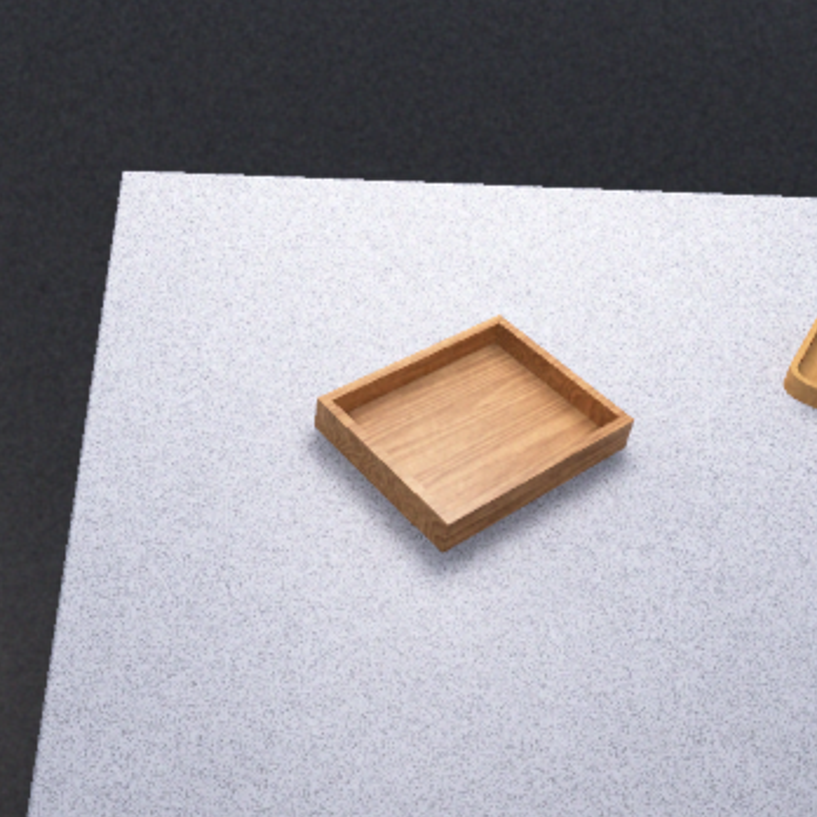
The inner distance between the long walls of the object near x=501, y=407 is 0.129 metres.
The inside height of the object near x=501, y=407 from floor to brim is 0.021 metres.
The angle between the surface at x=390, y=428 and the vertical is 90 deg.
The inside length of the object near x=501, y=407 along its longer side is 0.169 metres.
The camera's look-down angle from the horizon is 43 deg.
